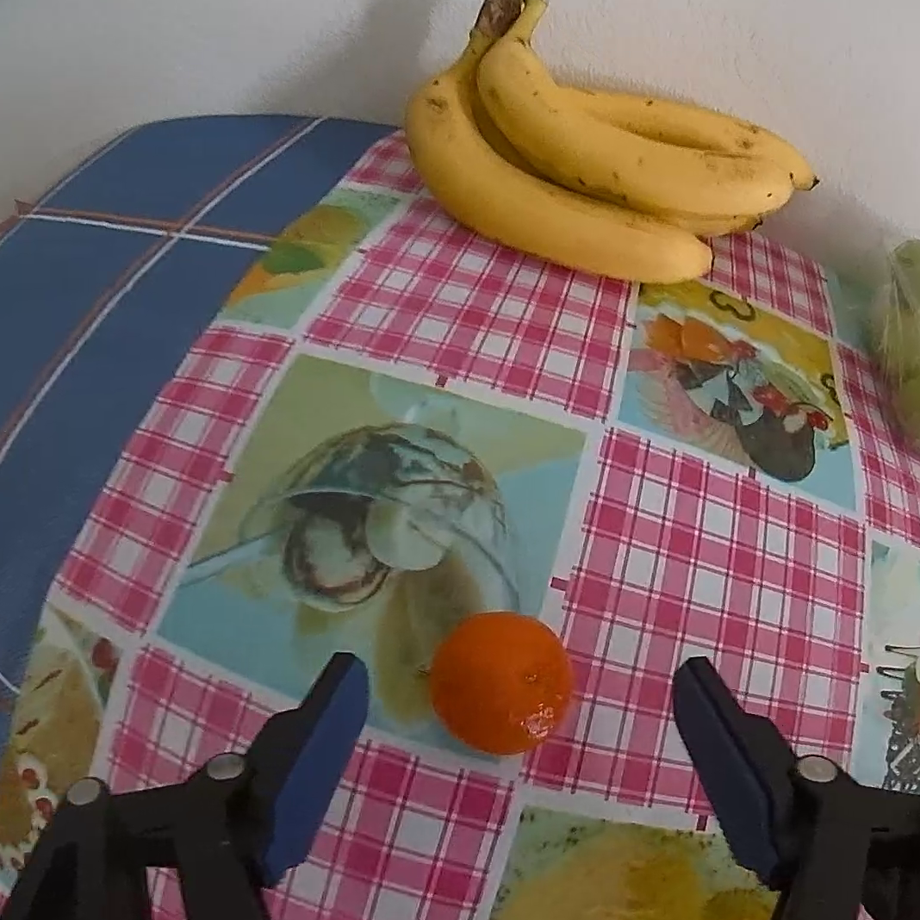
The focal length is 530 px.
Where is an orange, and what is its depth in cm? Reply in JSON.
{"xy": [499, 673], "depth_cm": 12.4}
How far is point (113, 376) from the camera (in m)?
0.176
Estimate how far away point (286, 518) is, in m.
0.163
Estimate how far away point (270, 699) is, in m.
0.140
